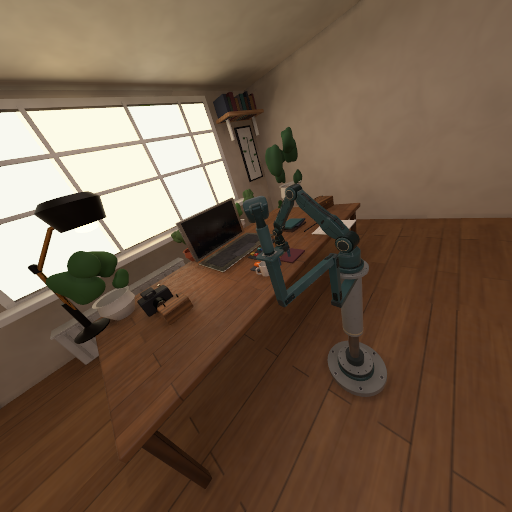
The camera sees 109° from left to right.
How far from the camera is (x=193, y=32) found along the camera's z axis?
182.0cm

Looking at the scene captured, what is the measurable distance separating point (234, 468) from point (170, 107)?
3.938m

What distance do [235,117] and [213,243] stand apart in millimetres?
2501

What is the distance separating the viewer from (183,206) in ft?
9.681

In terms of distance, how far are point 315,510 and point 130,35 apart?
3.598 m

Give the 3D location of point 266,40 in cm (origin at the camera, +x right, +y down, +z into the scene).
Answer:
(13.5, -278.1, 232.4)

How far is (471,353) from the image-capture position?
1.216 m

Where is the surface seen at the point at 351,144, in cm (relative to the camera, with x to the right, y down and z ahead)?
(156.5, -182.8, 295.2)

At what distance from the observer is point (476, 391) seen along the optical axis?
105.7 centimetres

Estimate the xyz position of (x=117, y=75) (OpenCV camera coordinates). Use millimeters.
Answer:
(-1586, -2067, 2062)

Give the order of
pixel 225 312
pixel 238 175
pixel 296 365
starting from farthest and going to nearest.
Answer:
pixel 238 175, pixel 296 365, pixel 225 312

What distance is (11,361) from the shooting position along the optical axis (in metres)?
2.000

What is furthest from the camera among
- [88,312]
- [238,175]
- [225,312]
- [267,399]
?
[238,175]

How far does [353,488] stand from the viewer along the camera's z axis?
2.930 feet

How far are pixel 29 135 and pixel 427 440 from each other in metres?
3.936

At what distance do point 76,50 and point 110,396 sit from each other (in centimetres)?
275.1

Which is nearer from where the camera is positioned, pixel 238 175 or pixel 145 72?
pixel 145 72

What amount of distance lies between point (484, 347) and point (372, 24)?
3589 millimetres

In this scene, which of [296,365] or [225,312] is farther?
[296,365]

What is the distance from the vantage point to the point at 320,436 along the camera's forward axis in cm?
108.3

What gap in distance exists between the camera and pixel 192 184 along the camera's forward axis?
9.869 feet

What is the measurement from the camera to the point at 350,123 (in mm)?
2822

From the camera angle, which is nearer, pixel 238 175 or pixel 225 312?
pixel 225 312
